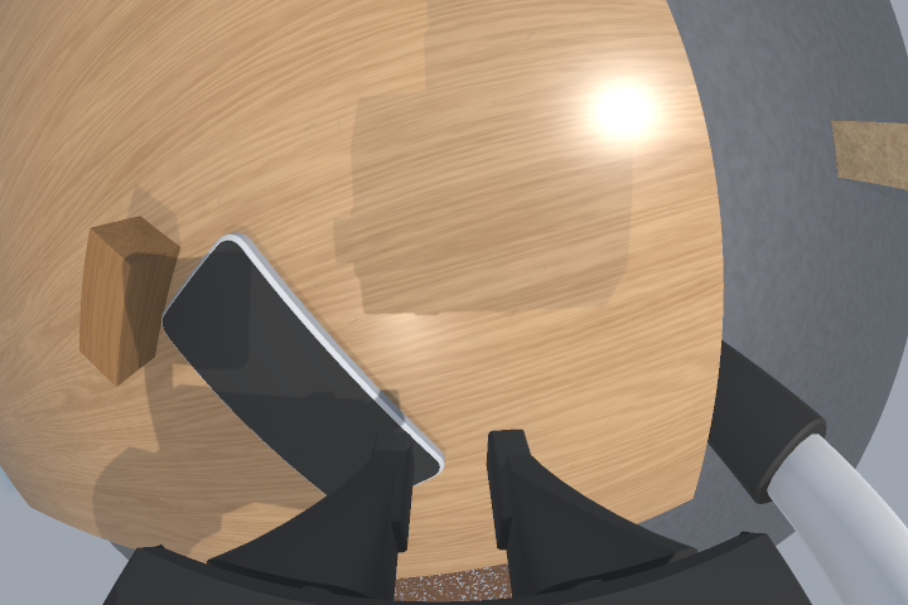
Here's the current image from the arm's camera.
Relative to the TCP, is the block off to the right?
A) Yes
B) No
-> B)
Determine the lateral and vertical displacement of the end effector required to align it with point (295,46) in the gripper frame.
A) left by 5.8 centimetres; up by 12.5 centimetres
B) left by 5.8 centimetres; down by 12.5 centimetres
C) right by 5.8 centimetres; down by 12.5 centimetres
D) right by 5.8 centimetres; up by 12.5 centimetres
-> A)
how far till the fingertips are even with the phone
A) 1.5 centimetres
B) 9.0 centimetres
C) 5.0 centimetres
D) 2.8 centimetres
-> C)
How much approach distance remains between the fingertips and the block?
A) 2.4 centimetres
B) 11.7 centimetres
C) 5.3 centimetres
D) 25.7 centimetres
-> A)
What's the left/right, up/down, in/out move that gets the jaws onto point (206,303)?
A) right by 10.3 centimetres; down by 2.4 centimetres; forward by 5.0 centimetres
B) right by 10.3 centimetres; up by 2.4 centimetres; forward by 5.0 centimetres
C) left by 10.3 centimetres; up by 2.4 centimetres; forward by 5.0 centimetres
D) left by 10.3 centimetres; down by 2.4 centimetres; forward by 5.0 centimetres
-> C)
